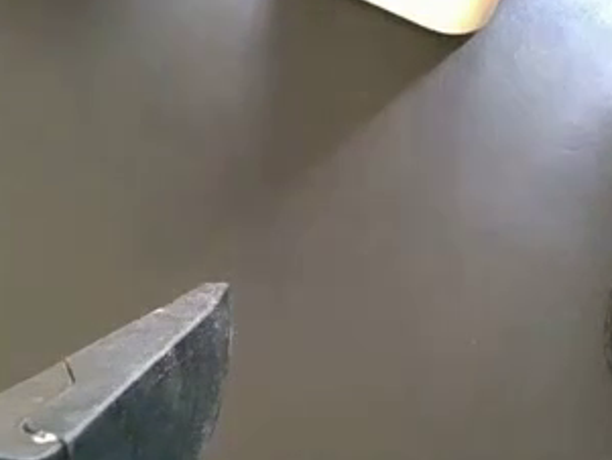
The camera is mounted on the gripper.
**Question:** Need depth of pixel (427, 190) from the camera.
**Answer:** 277 millimeters.

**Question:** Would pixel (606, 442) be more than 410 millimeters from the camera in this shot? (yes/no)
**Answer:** No.

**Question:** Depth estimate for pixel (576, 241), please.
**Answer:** The depth is 272 millimeters.

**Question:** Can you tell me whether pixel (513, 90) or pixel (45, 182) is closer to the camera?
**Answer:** Pixel (45, 182) is the nearer one.

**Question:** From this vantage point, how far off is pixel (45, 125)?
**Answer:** 274 millimeters or so.

